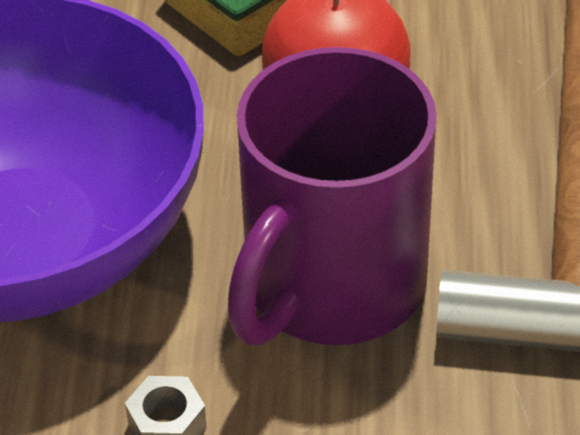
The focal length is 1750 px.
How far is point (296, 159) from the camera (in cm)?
69.9
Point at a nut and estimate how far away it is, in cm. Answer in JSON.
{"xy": [162, 398], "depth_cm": 65.8}
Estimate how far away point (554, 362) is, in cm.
67.3
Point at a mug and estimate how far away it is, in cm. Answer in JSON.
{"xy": [329, 229], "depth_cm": 63.1}
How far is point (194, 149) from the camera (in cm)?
67.0
